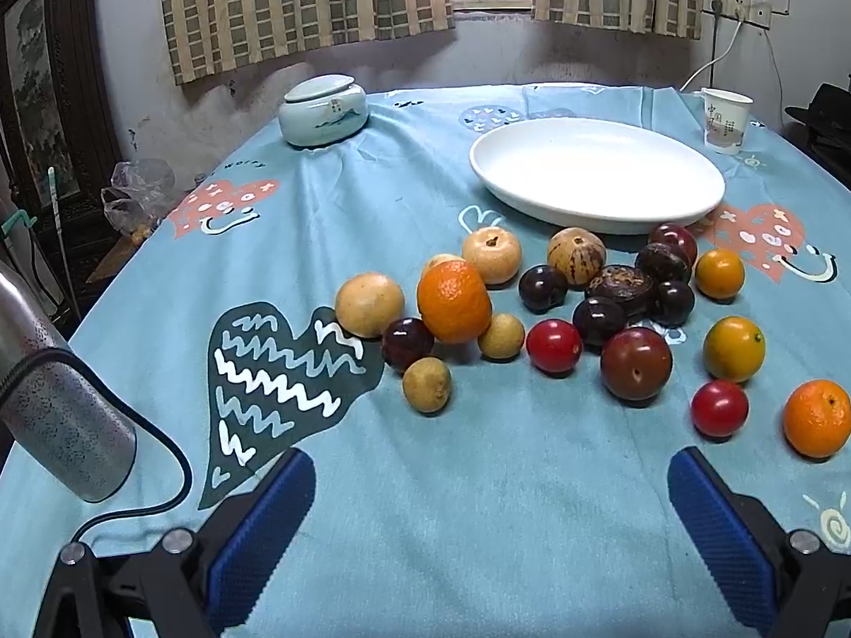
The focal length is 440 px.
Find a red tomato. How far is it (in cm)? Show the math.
Pixel: (554, 347)
Edges: (529, 333), (578, 358)
Size in pixels = sqrt((578 - 529)**2 + (358 - 333)**2) = 55 px
Actual size ~ 3.1 cm
Distance = focal length * actual size / size in pixels = 440 * 3.1 / 55 = 24.8 cm
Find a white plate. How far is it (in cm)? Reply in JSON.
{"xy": [598, 175], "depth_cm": 42.9}
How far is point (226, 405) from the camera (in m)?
0.232
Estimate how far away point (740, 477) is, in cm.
19.0
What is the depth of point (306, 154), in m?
0.530
